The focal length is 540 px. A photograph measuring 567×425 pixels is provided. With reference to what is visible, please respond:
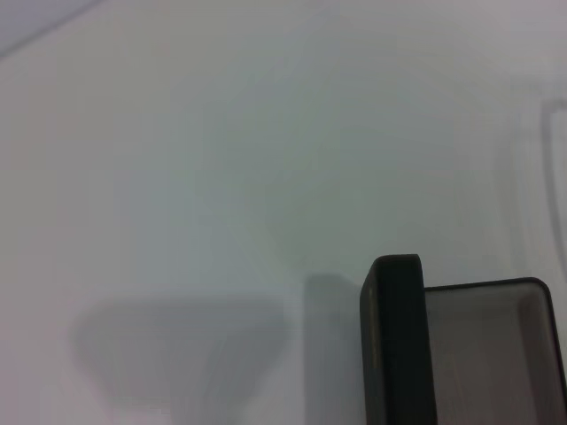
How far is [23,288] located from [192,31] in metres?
0.178

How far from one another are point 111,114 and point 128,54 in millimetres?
42

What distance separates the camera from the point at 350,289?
276 millimetres

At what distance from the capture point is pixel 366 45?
1.065 feet

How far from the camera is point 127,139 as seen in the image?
309 millimetres

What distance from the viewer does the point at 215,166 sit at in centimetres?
30.1

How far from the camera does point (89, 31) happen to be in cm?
33.7

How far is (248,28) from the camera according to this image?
331 mm

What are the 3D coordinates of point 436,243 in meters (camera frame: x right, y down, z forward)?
(0.083, 0.015, 0.282)

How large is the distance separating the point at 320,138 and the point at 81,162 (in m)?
0.135

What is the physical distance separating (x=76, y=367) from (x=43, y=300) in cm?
4.0

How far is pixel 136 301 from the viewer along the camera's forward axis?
0.912ft

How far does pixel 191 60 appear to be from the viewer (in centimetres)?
32.5

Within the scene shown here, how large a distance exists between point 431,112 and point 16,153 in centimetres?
23.8

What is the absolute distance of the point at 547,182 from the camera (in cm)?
29.1

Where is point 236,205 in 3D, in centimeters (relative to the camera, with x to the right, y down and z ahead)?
(-2.2, -0.5, 29.3)

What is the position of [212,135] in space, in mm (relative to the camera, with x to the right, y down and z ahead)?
(-37, -45, 307)

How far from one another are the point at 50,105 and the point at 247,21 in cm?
12.8
